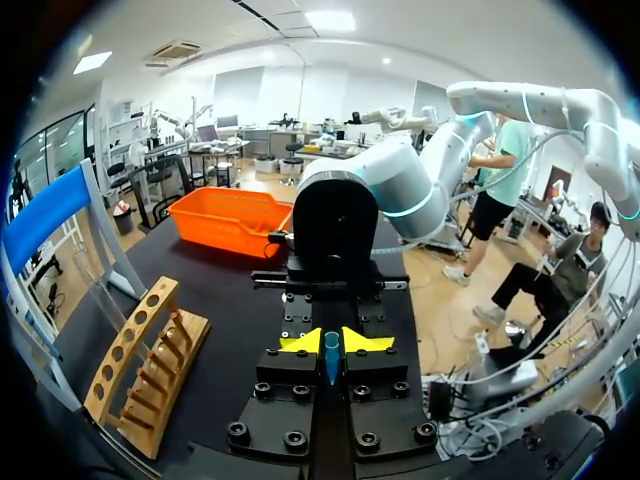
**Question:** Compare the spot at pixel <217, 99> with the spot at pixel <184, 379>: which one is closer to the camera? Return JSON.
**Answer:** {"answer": "spot at pixel <184, 379>"}

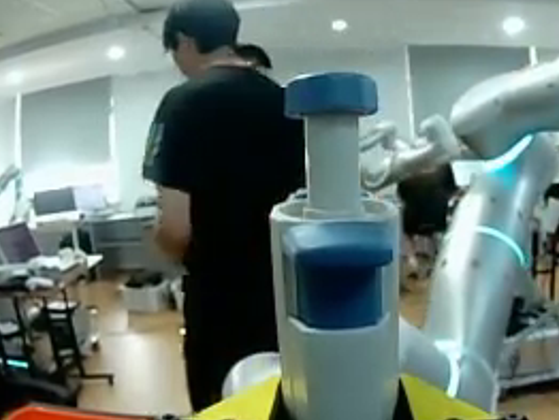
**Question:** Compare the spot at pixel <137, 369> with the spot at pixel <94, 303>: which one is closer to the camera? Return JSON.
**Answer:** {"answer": "spot at pixel <137, 369>"}

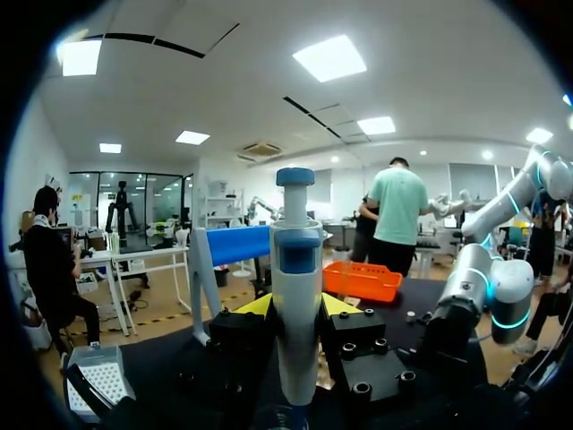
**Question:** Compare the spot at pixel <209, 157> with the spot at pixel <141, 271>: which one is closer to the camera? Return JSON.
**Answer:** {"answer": "spot at pixel <141, 271>"}

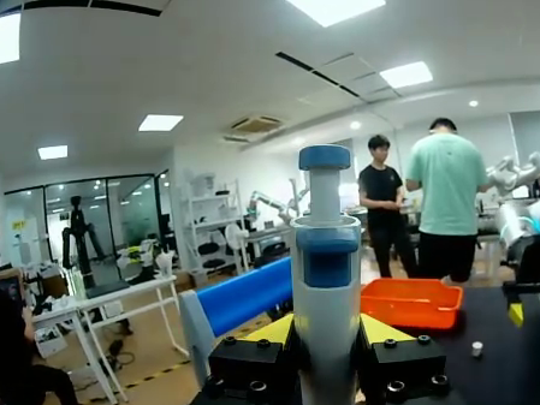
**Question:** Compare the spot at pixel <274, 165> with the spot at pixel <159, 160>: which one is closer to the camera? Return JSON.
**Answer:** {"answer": "spot at pixel <159, 160>"}

